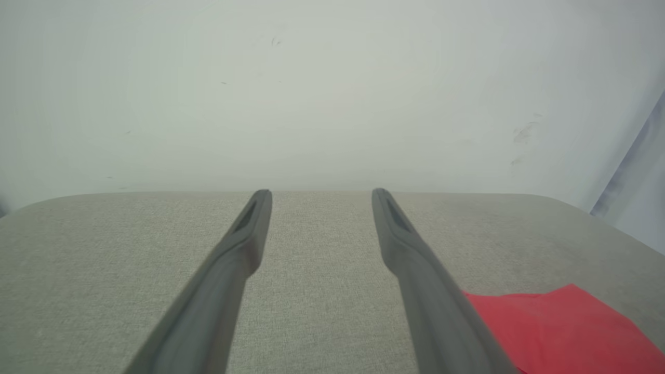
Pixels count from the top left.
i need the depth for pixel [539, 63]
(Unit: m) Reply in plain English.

The range from the camera to pixel [539, 63] is 0.671 meters.

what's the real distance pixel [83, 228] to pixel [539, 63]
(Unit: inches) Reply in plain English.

A string stretched from pixel [83, 228] to pixel [539, 63] would measure 40.3 inches.

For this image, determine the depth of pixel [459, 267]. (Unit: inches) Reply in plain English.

Looking through the camera, pixel [459, 267] is about 12.5 inches away.

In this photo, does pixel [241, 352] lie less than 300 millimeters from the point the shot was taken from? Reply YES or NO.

YES

